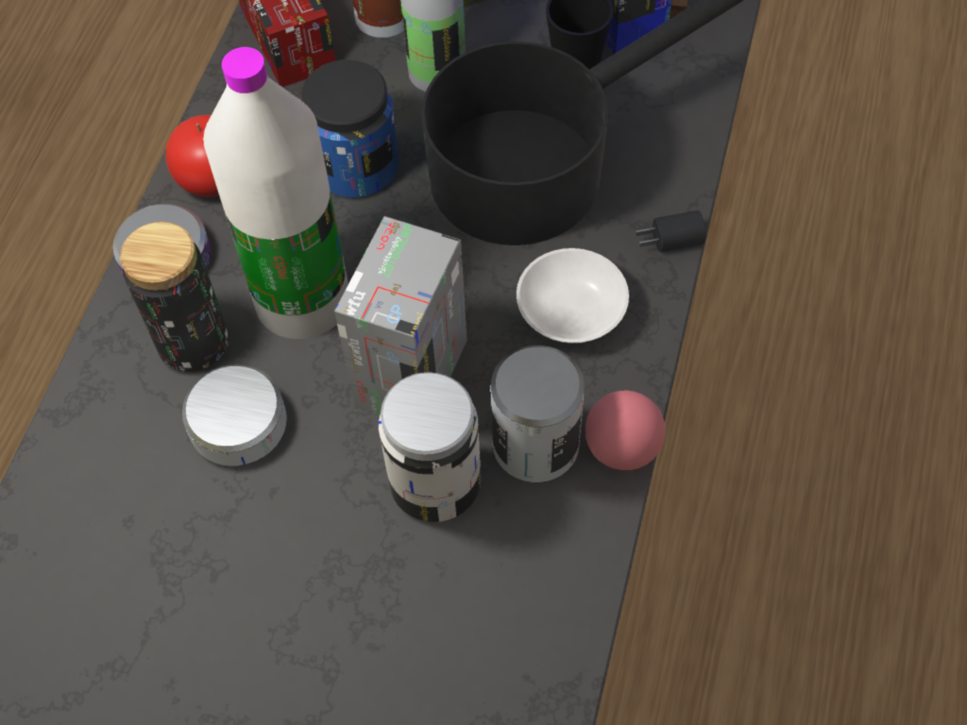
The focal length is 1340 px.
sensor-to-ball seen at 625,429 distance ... 1.1 m
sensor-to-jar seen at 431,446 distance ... 1.0 m
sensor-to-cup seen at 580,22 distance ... 1.3 m
